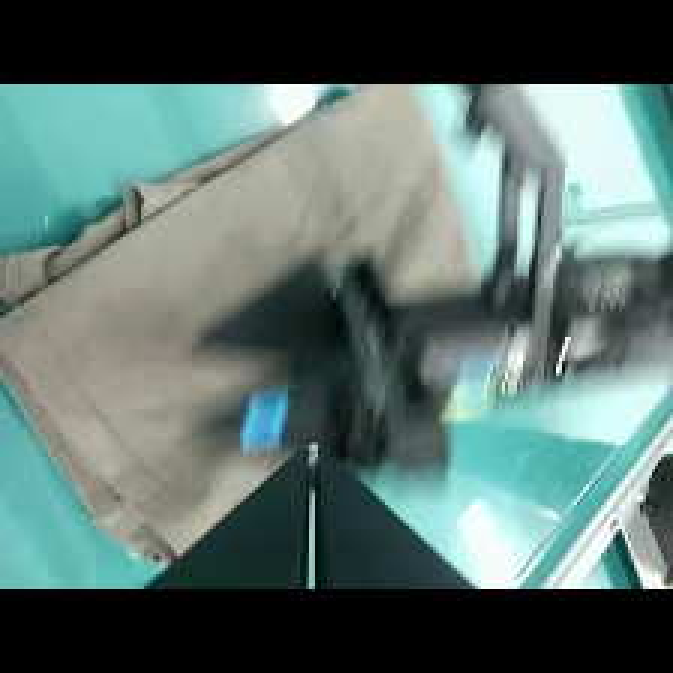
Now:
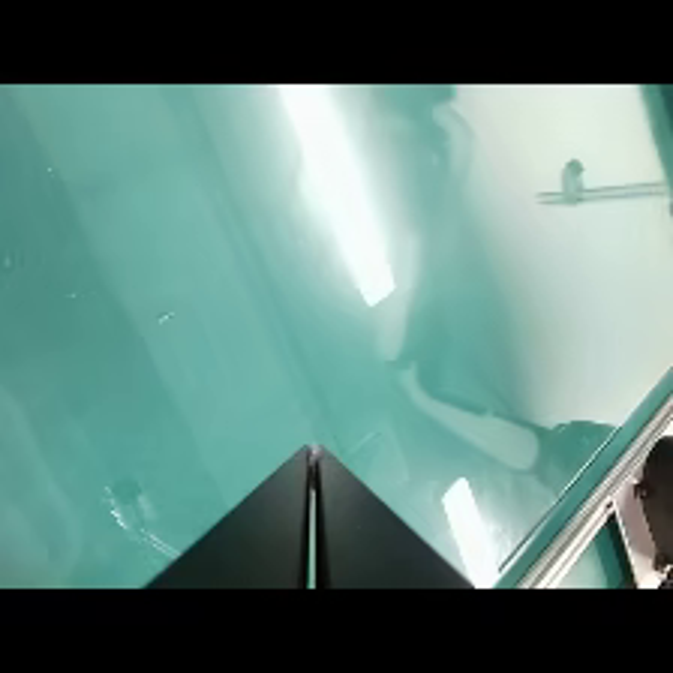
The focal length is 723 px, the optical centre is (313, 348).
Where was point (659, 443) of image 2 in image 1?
[662, 460]
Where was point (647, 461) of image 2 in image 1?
[650, 478]
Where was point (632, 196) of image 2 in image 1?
[624, 218]
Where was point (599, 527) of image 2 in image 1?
[606, 544]
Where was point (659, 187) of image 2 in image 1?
[651, 208]
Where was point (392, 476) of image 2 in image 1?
[395, 499]
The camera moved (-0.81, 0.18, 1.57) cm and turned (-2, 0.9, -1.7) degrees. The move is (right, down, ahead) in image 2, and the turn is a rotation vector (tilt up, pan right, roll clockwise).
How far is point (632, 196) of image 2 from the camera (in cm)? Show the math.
Match in image 1: (624, 218)
Lens distortion: small
Without the rotation = (624, 218) rotated by (2, -0.9, 1.7) degrees = (617, 202)
Disparity in x = 617 - 632 = -15 px
Pixels from centre = 617 - 313 = 304 px
Depth = (focal length × move right - pixels from centre × move ahead) / disparity = (723 × (-0.81) - 304 × 1.57) / (-15) = (-585.63 - 477.28) / (-15) = -1062.91 / (-15) = 70.9 cm
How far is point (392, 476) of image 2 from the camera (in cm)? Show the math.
Match in image 1: (395, 499)
Lens distortion: small
Without the rotation = (395, 499) rotated by (2, -0.9, 1.7) degrees = (379, 475)
Disparity in x = 379 - 392 = -13 px
Pixels from centre = 379 - 313 = 66 px
Depth = (focal length × move right - pixels from centre × move ahead) / disparity = (723 × (-0.81) - 66 × 1.57) / (-13) = (-585.63 - 103.62) / (-13) = -689.25 / (-13) = 53.0 cm
